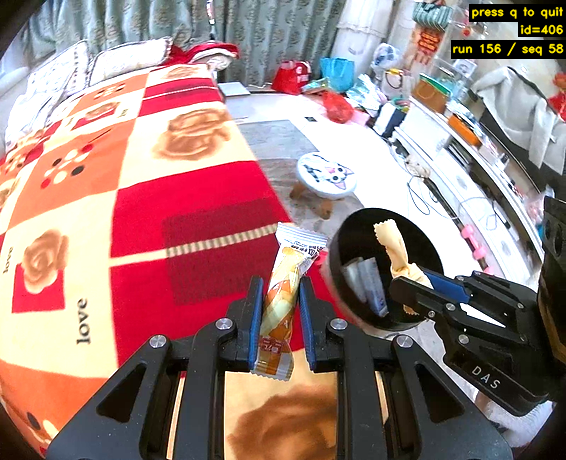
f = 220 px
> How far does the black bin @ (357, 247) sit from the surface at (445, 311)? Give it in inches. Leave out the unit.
12.6
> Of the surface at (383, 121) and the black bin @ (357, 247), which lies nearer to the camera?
black bin @ (357, 247)
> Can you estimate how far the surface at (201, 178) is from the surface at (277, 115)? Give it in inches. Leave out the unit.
55.5
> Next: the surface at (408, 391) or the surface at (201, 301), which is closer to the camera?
surface at (408, 391)
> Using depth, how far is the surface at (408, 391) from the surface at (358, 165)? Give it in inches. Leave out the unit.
53.8
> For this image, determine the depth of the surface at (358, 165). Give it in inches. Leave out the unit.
49.1
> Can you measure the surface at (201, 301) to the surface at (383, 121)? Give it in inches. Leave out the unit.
74.2
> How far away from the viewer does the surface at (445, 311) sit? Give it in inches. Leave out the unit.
3.7
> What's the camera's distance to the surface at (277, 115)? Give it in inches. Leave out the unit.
57.5
